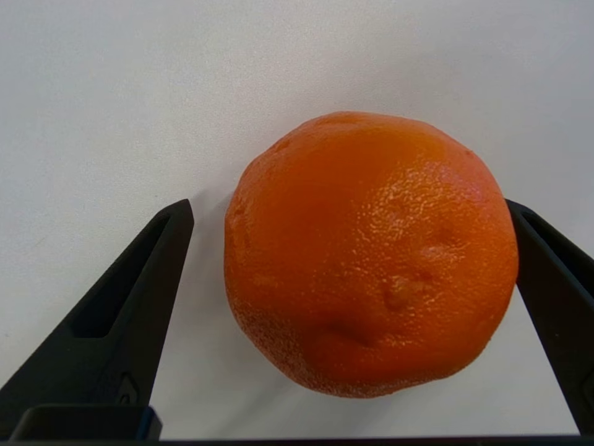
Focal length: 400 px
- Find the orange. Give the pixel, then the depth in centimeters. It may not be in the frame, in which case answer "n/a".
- (370,254), 7.4 cm
